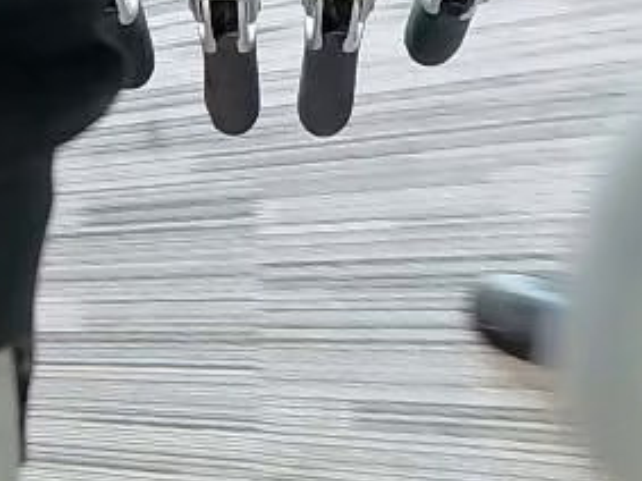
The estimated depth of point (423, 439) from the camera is 57.2 centimeters.
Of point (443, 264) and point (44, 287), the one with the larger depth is point (44, 287).
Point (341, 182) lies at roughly 60.1 centimeters from the camera.
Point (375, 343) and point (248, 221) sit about 15.8 centimeters from each other.
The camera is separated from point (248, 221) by 63.2 centimeters.
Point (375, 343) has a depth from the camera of 58.8 centimeters.
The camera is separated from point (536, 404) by 54.2 centimeters.
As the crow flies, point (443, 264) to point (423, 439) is 13.8 centimeters.
